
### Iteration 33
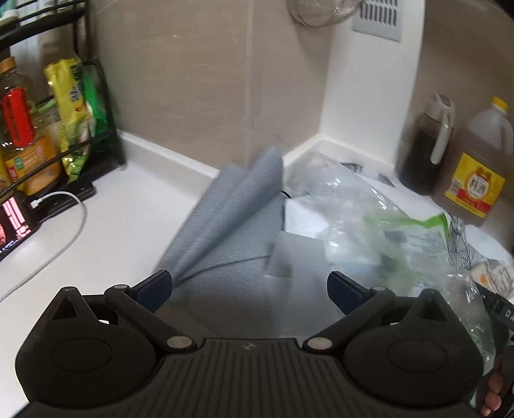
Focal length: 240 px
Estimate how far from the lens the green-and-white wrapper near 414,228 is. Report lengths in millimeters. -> 223 mm
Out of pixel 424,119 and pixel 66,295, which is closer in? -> pixel 66,295

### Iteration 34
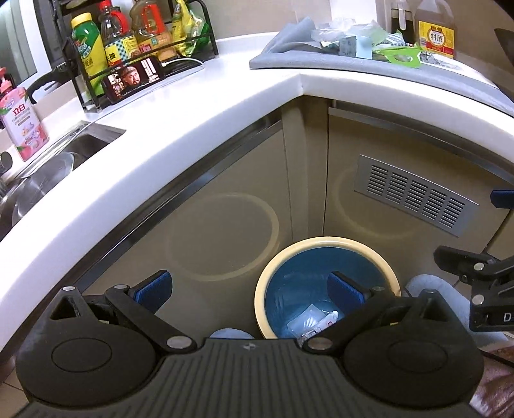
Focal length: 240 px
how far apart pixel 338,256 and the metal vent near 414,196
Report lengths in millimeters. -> 228 mm

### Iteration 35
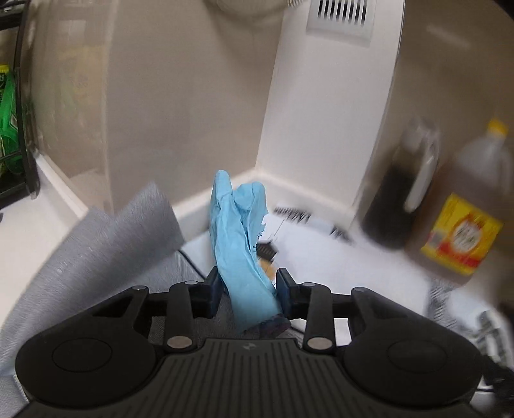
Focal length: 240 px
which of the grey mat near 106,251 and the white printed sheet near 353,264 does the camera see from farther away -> the white printed sheet
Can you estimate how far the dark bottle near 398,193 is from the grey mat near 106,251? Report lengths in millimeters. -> 339 mm
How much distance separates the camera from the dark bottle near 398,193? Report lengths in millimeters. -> 283 mm
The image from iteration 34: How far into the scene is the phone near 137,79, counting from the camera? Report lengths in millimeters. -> 469 mm
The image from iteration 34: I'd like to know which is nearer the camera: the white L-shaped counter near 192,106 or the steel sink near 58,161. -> the white L-shaped counter
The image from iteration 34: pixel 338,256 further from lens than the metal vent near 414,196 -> yes
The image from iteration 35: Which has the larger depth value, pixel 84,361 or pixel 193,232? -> pixel 193,232
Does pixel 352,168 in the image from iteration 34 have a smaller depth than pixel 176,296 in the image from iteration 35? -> no
